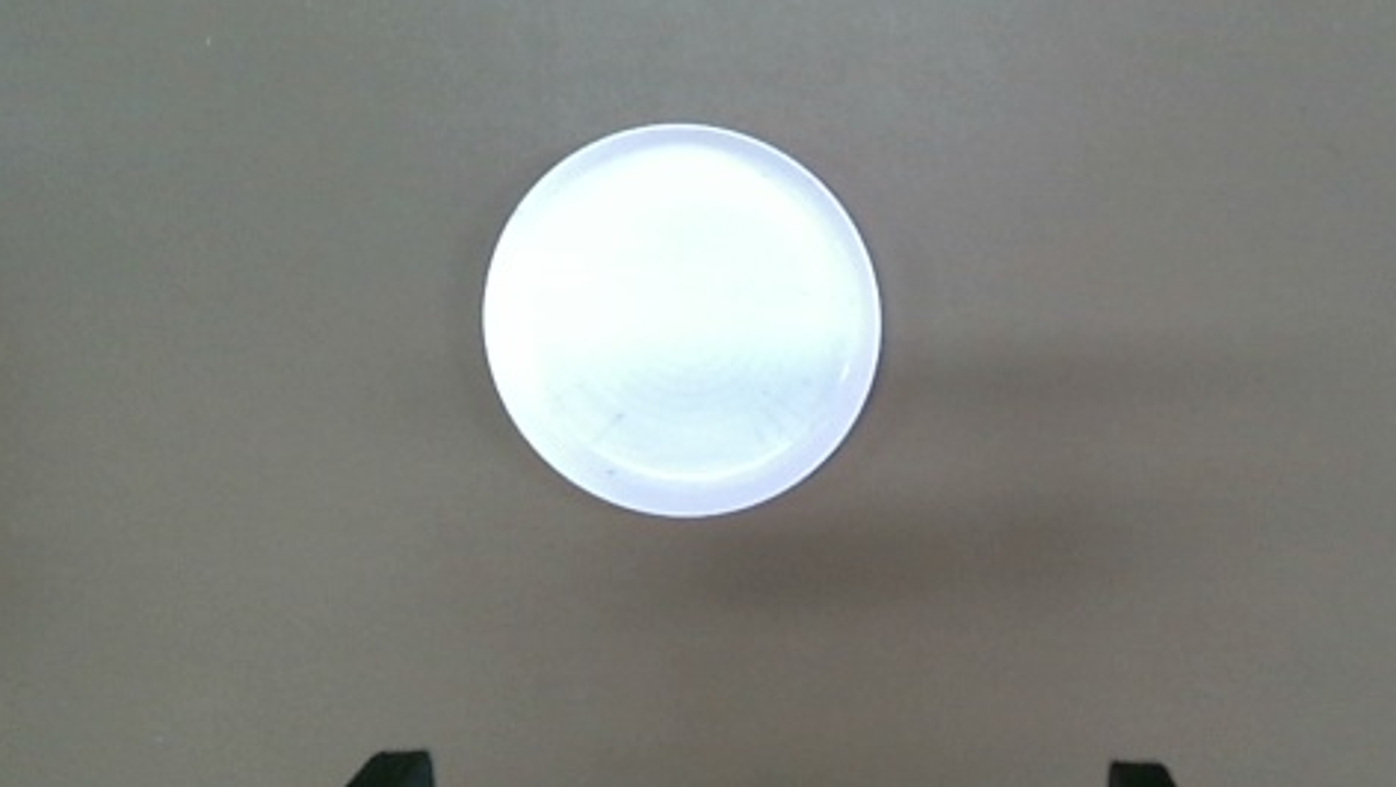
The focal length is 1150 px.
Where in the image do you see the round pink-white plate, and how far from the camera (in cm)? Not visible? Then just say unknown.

(684, 323), 55.1 cm

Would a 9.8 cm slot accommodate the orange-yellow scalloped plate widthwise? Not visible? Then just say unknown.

unknown

